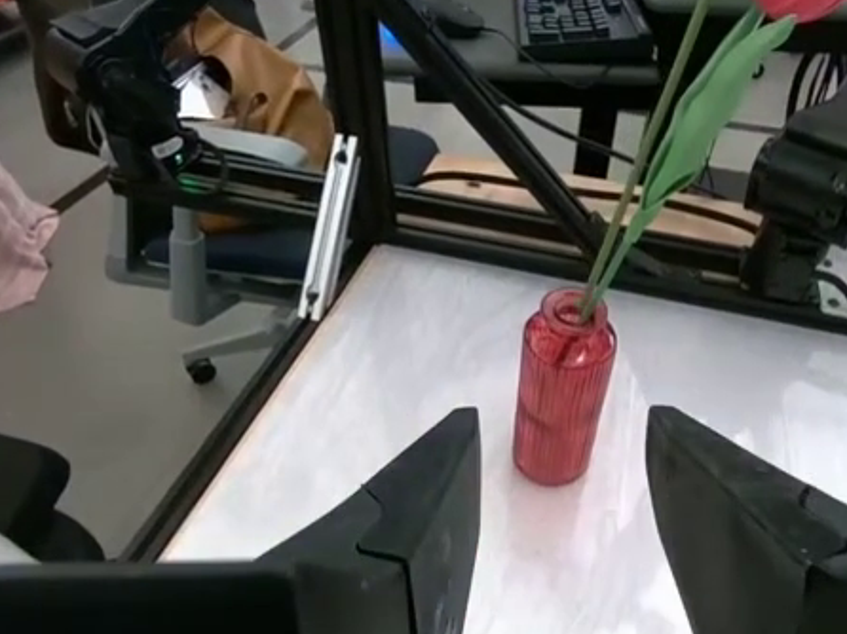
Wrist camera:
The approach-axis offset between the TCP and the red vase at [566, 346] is 8.2 in.
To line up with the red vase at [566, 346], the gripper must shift right.
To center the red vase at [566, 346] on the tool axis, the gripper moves 0.9 in right and 2.6 in down.
